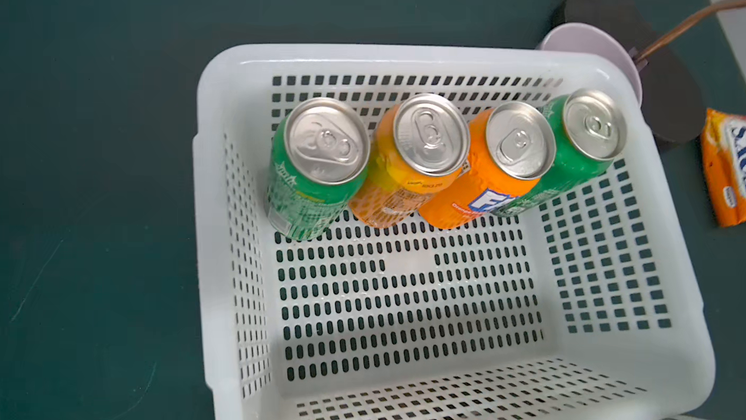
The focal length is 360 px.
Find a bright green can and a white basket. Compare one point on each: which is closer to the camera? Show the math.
Bright green can: pixel (321, 140), depth ≈ 21.5 cm
White basket: pixel (529, 330), depth ≈ 33.9 cm
Compare the depths: 21.5 < 33.9
Closer: bright green can
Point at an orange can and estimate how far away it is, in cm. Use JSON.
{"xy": [512, 154], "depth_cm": 23.8}
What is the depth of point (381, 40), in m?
0.378
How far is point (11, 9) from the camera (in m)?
0.315
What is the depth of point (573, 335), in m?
0.325
